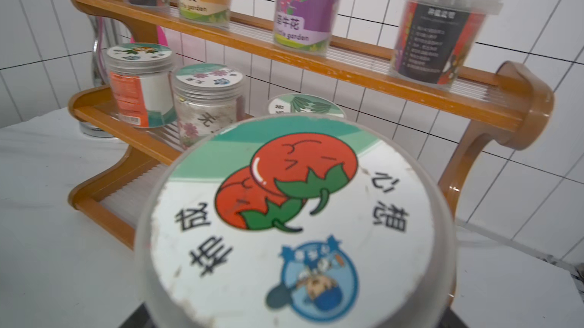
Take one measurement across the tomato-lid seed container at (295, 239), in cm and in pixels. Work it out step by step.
Physical span ≈ 7.7 cm
Edges: (135, 238), (454, 238)
Span in pixels = 454 - 135 = 319 px
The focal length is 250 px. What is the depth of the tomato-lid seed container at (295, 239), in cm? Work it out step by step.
Distance = focal length * physical span / span in pixels = 250 * 7.7 / 319 = 6.0 cm
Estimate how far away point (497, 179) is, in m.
0.46
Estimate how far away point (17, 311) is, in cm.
29.3
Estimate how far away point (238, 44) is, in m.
0.23
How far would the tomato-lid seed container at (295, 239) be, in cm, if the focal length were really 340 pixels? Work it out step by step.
Distance = focal length * physical span / span in pixels = 340 * 7.7 / 319 = 8.2 cm
